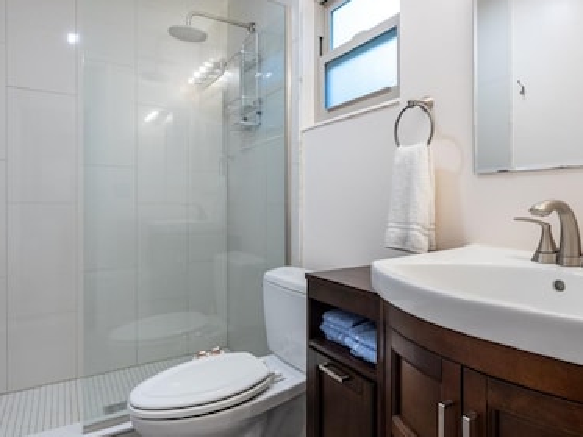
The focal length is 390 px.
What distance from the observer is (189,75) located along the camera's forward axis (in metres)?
2.07

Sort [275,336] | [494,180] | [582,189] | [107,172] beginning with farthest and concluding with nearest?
1. [107,172]
2. [275,336]
3. [494,180]
4. [582,189]

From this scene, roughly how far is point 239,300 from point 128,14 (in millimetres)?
1527

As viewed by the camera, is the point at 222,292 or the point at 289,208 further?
the point at 222,292

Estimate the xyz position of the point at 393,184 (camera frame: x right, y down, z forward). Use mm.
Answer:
(314, -104, 1166)

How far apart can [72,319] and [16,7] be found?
1.64 m

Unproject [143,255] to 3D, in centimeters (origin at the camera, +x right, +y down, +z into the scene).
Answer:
(-75, 18, 207)

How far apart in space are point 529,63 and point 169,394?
4.66ft

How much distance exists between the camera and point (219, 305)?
222 cm

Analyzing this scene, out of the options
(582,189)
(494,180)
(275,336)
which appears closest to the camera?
(582,189)

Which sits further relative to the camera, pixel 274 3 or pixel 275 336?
pixel 274 3

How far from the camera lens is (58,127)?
7.01 ft

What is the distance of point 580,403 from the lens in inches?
17.7

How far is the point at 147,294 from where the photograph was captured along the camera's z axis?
82.0 inches

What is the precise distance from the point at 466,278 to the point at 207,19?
1857mm

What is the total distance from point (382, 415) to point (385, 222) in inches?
26.1

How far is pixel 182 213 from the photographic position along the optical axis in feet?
7.05

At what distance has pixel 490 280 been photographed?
0.82 meters

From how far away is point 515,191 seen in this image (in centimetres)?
94

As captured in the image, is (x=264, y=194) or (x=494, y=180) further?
(x=264, y=194)

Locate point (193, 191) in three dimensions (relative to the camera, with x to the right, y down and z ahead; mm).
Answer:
(-525, -153, 2156)

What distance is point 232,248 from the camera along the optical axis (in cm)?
220

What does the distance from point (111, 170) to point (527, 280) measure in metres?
1.84
